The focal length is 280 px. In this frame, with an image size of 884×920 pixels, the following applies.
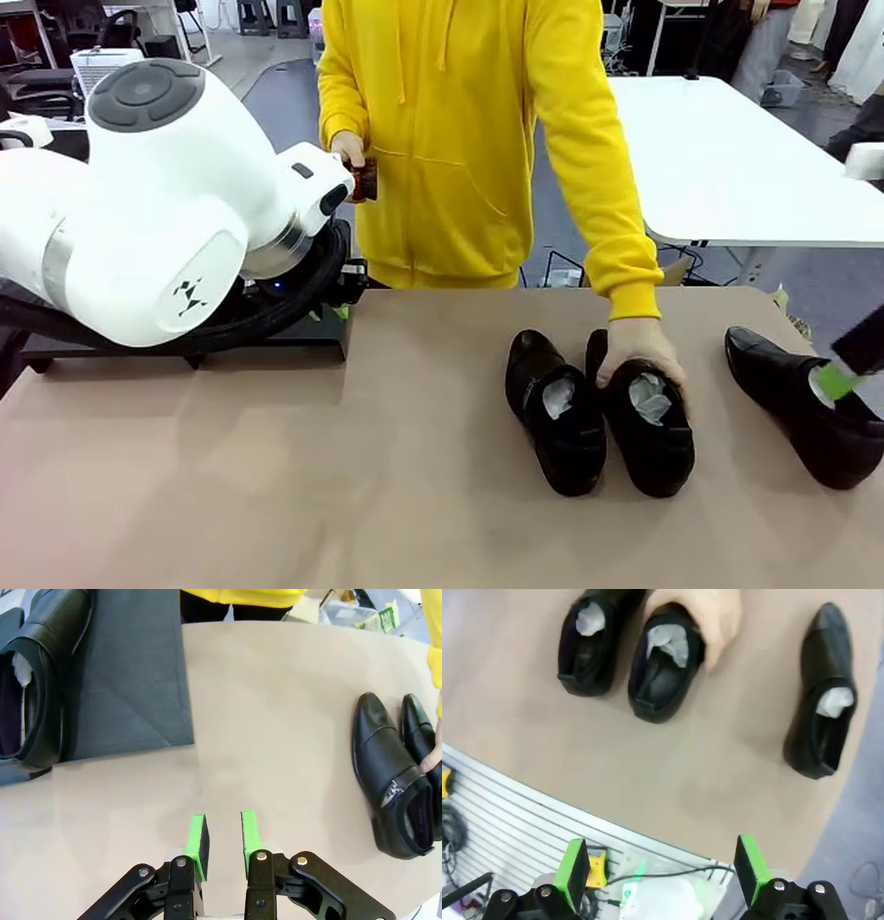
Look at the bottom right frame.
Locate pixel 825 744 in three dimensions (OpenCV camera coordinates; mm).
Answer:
(224, -15, 335)

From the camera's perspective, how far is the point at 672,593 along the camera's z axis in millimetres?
290

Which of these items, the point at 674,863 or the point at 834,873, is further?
the point at 834,873

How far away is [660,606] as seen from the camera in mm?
305

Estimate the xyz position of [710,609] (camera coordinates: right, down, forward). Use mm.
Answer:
(56, -167, 287)

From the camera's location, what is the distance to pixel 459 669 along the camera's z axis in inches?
16.71

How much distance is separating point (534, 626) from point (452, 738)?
0.918 ft

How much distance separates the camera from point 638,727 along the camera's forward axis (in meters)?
0.41

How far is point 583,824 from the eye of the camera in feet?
1.90

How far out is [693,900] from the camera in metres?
0.53

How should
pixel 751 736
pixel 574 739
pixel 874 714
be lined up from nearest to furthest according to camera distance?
pixel 751 736 → pixel 574 739 → pixel 874 714

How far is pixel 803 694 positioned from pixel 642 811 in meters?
0.29

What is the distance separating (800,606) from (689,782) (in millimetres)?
334

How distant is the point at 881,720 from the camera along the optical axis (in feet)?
3.89

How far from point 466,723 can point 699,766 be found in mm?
437

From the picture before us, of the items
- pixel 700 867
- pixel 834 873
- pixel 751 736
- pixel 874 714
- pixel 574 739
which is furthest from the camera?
pixel 834 873

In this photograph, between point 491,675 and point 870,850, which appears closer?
point 491,675

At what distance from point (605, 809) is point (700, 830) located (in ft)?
0.50

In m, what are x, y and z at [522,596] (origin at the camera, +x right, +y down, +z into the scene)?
(-0.252, -0.289, 0.397)

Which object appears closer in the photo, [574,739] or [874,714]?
[574,739]

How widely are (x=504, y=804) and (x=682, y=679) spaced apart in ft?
1.76

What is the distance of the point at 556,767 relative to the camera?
0.42m

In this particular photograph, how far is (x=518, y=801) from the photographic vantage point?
589 mm
